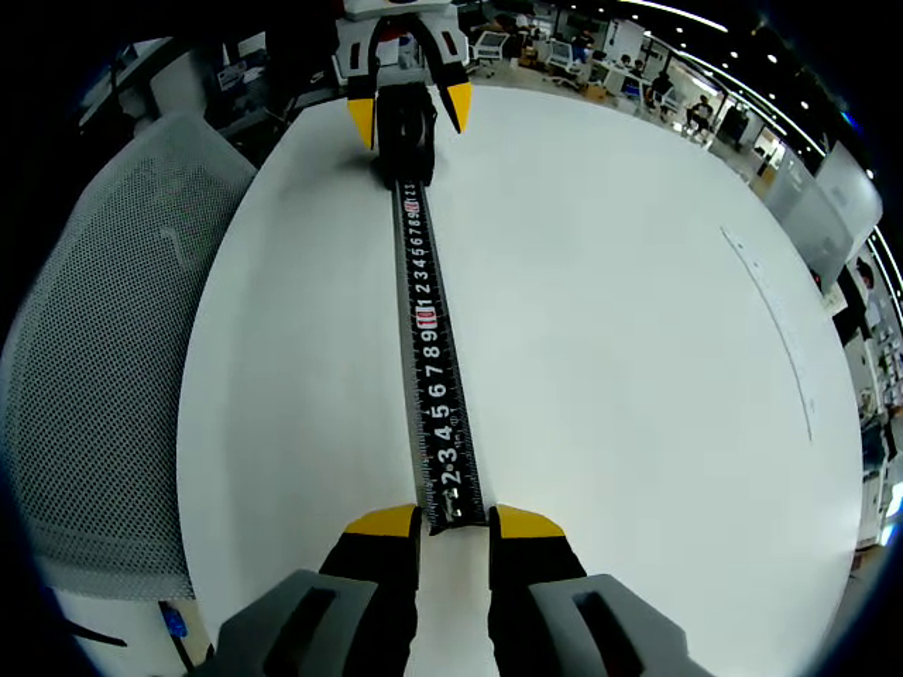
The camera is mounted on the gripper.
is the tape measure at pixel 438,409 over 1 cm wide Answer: yes
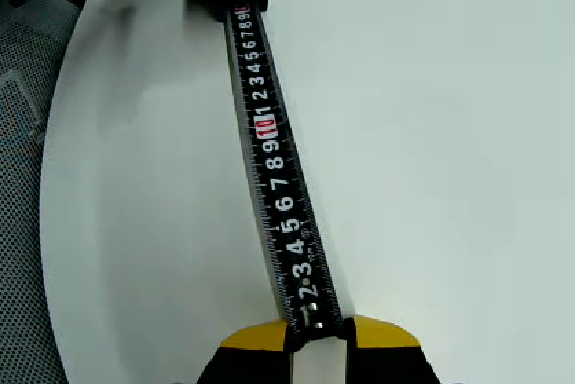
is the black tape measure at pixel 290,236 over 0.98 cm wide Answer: yes
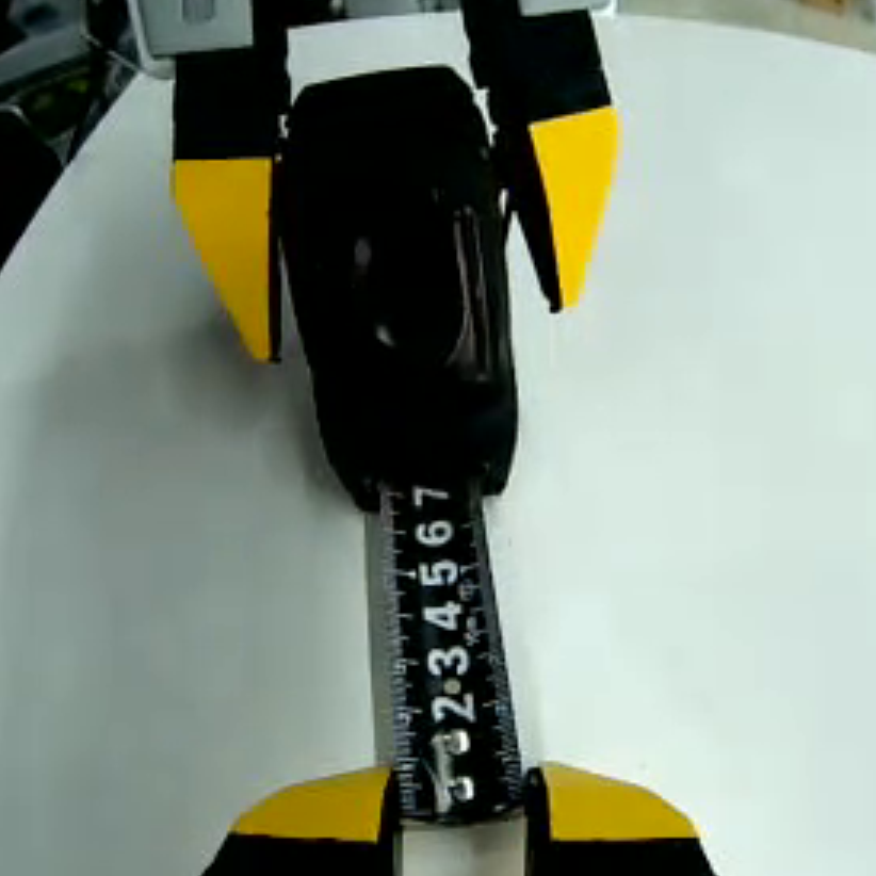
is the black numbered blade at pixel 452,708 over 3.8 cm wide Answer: no
